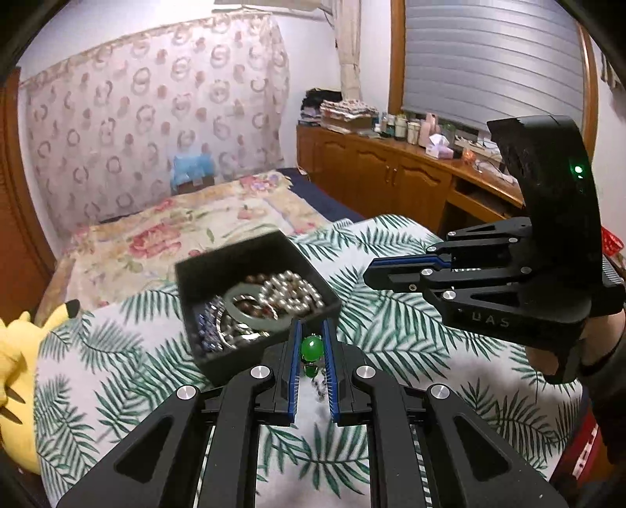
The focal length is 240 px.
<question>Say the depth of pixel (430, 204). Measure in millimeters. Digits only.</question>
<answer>1169</answer>
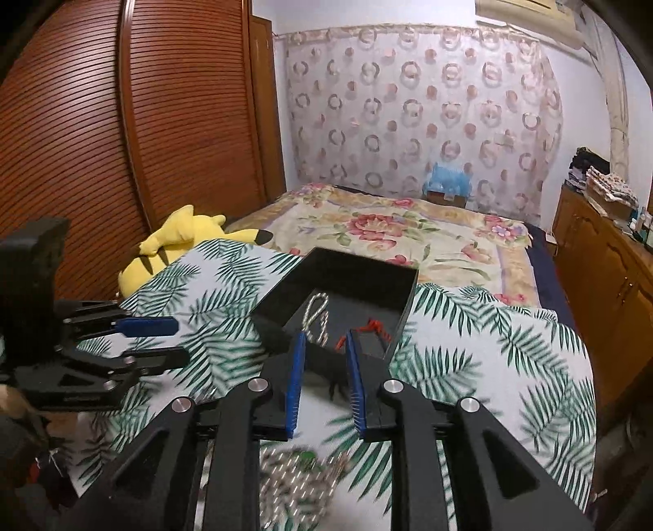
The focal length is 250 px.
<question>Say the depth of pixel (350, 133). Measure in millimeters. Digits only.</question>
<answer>1844</answer>
